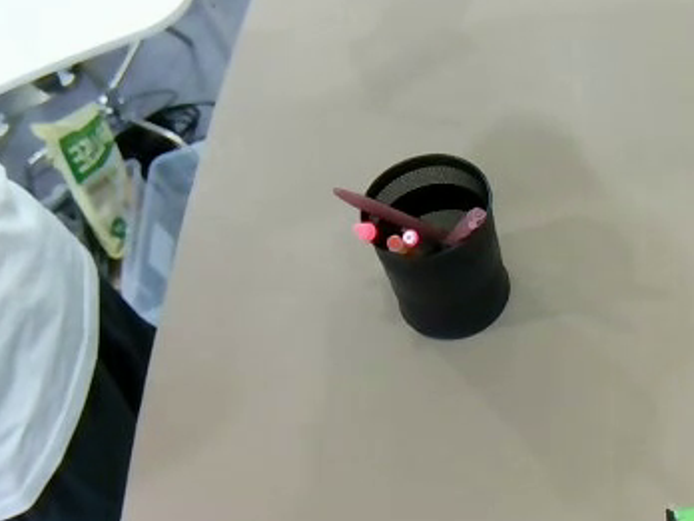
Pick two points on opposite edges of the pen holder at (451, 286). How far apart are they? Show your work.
Physical size ≈ 12.7 cm
Edge pixels: (421, 157), (457, 339)
Apparent size = √((457 − 421)² + (339 − 157)²) = 186 px
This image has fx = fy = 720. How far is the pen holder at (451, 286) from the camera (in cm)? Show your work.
Distance from the camera = focal length × physical size / apparent size = 720 × 12.7 / 186 = 49.2 cm
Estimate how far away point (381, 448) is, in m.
0.477
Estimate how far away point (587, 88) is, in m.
0.606
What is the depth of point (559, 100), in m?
0.603
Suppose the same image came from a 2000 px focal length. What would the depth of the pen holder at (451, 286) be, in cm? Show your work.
Distance from the camera = focal length × physical size / apparent size = 2000 × 12.7 / 186 = 136.6 cm
